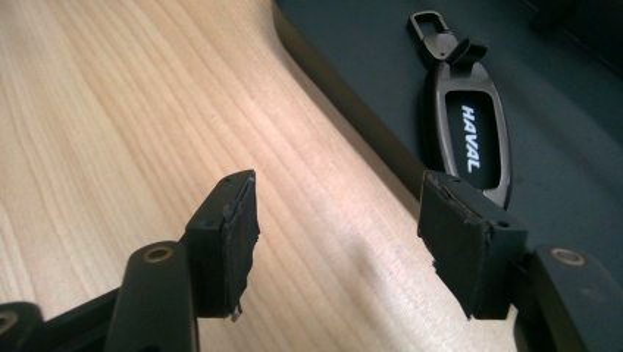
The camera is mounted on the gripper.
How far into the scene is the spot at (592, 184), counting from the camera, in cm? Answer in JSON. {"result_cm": 17}
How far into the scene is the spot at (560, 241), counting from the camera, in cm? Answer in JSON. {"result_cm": 16}
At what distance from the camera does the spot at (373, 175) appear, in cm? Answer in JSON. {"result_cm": 17}
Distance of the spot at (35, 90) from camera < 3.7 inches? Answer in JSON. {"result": false}
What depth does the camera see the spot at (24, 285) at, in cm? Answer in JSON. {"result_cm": 15}
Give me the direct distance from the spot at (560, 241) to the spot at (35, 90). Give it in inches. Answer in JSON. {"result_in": 12}
